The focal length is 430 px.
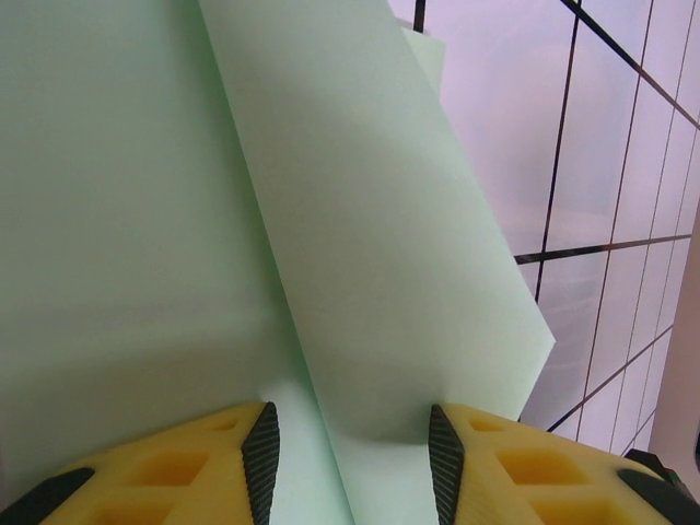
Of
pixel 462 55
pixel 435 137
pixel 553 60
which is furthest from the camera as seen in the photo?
pixel 553 60

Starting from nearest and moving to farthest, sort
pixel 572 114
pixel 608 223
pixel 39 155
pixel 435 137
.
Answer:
1. pixel 39 155
2. pixel 435 137
3. pixel 572 114
4. pixel 608 223

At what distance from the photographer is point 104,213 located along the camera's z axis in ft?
0.220

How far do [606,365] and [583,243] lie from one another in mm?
128

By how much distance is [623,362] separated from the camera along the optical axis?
33.7 cm

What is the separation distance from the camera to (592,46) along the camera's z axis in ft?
0.616

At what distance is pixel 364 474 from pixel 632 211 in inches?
10.43

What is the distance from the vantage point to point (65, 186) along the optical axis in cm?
6.3

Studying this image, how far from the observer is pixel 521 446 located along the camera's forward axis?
7.0cm

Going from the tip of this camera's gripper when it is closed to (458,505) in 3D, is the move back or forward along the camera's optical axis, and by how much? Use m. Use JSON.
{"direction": "back", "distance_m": 0.022}

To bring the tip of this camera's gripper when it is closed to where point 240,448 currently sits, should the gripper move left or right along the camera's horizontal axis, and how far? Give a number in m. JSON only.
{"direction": "left", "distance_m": 0.019}

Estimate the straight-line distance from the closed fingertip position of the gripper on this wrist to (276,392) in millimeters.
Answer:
19

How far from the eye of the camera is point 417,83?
93 millimetres

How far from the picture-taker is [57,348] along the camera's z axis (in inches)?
2.59

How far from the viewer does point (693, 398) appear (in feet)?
1.776

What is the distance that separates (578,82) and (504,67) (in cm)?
6.6

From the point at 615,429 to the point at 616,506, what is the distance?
372 mm

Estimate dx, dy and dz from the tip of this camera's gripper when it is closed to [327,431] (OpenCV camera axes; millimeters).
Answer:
(-7, 8, 16)

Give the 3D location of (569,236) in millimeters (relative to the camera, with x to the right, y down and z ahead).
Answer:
(107, -14, 208)

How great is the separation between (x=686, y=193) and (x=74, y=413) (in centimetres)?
49.6

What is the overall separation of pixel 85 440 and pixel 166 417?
0.013 metres

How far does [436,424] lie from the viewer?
87 mm

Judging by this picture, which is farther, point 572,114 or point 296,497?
point 572,114

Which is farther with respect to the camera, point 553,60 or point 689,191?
point 689,191

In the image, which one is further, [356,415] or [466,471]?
[356,415]

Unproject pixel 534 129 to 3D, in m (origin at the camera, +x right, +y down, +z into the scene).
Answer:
(0.070, -0.051, 0.163)

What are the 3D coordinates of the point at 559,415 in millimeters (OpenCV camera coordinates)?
(120, 85, 245)
